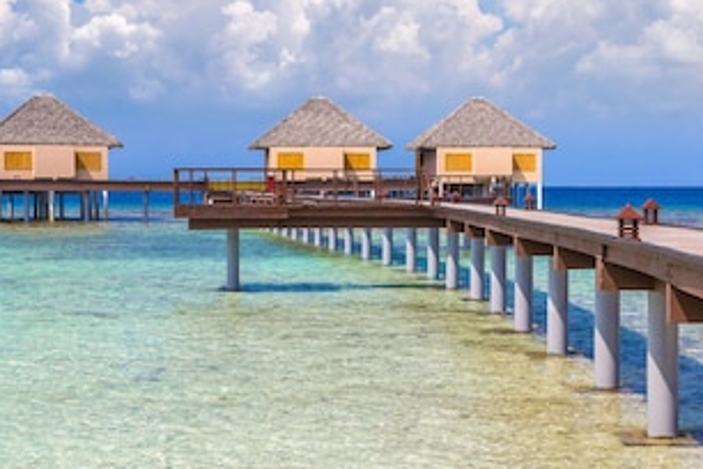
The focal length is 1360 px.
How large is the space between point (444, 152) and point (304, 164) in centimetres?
512

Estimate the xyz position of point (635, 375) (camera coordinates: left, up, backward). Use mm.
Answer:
(-3318, -1652, -15763)

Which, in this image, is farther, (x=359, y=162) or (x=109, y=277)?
(x=359, y=162)

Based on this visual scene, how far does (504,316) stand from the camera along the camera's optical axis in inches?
896

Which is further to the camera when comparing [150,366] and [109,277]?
[109,277]

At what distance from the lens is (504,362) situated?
1682 centimetres

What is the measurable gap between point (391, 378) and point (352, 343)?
3.31m

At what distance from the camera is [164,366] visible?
54.5ft

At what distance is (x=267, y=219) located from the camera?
80.8ft

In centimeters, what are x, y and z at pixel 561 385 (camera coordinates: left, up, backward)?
(-232, -166, -1489)

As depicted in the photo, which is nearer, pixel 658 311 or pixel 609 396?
pixel 658 311

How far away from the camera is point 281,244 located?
49.0 m

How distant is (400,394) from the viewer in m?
14.4

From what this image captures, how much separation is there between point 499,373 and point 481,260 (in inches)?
384

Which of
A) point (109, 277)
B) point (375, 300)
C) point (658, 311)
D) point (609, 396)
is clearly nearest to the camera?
point (658, 311)

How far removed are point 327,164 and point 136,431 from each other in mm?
37541

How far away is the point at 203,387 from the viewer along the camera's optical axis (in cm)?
1497

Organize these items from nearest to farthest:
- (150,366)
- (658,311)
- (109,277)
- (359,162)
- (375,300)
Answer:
(658,311)
(150,366)
(375,300)
(109,277)
(359,162)

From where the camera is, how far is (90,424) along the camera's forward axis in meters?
12.7

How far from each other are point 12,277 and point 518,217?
15.3 meters

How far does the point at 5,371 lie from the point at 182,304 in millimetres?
8460

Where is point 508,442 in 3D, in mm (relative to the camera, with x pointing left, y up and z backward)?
(-1353, -1787, -11583)

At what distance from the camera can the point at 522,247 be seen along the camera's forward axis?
18120 millimetres
